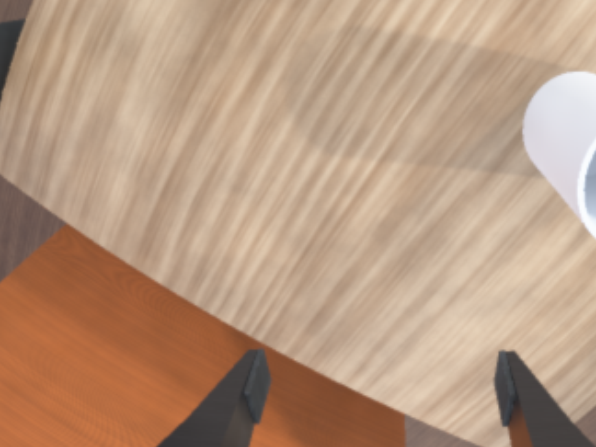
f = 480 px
The camera sees the spot at x=149, y=78 at a depth of 31.4 cm.
The distance from the camera to the spot at x=469, y=127 is 29.1 cm.
A string stretched from the spot at x=22, y=76 to the spot at x=149, y=78 would measure 11.9 cm.
From the camera's viewpoint, the closer of the spot at x=140, y=346 and the spot at x=22, y=76 is the spot at x=22, y=76.
The photo places the spot at x=556, y=287 at a depth of 32.9 cm.
From where the picture was taken, the spot at x=550, y=195 is about 30.0 cm away.
The distance between the lens and the spot at x=113, y=243 is 37.9 cm.
